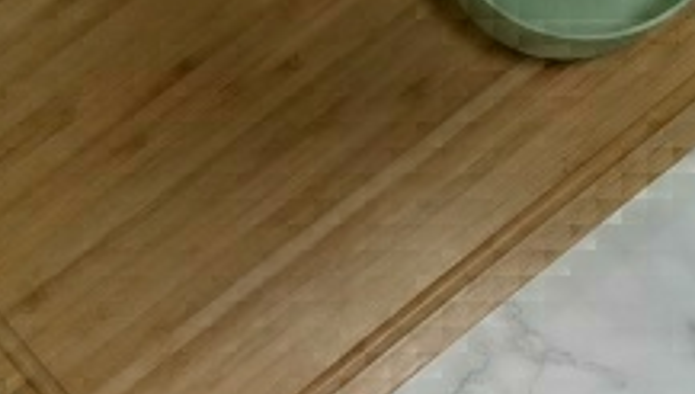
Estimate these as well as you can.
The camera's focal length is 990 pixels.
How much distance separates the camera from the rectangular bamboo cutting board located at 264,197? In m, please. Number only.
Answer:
0.436
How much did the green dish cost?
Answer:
The photo gives no way to tell what it cost.
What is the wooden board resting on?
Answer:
A white marble-look surface
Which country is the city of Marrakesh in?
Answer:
Morocco
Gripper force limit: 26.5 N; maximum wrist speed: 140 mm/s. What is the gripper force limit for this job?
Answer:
26.5 N
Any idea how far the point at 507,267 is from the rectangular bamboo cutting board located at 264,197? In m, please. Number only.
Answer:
0.110
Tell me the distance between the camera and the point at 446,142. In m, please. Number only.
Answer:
0.437
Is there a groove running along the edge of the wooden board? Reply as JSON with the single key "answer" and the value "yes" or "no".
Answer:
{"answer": "yes"}
